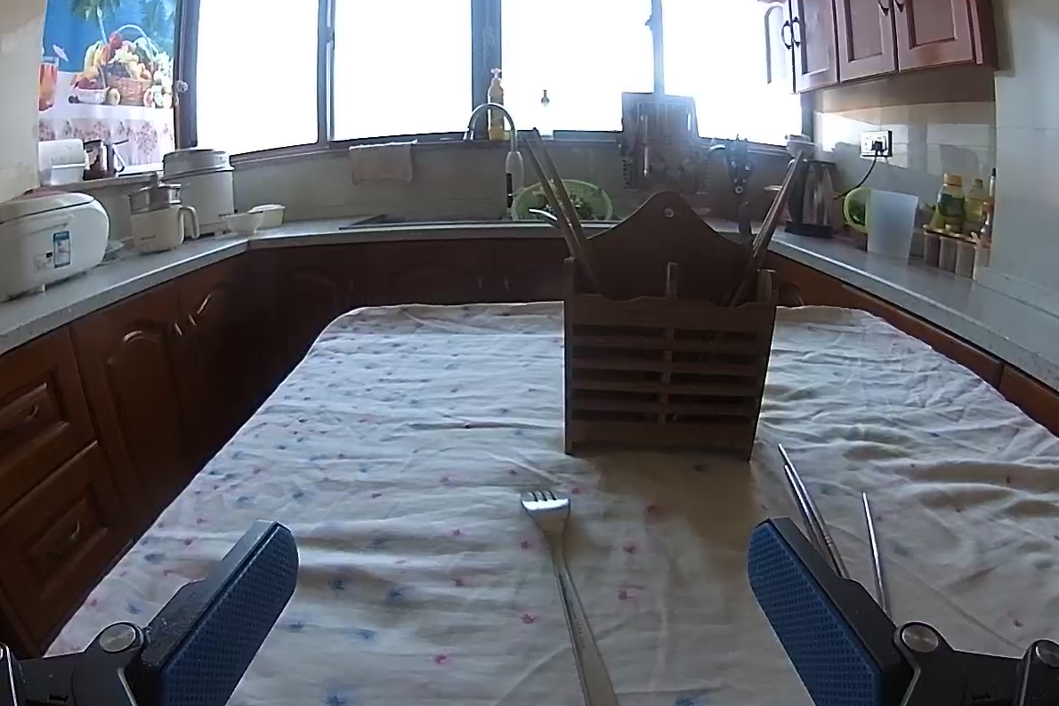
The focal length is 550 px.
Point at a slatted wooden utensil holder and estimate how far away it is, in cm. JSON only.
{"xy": [665, 364], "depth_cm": 36.3}
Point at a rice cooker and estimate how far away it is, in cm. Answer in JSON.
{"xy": [205, 172], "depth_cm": 152.1}
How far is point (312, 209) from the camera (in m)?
1.89
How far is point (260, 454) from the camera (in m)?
0.38
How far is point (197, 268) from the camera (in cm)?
116.7
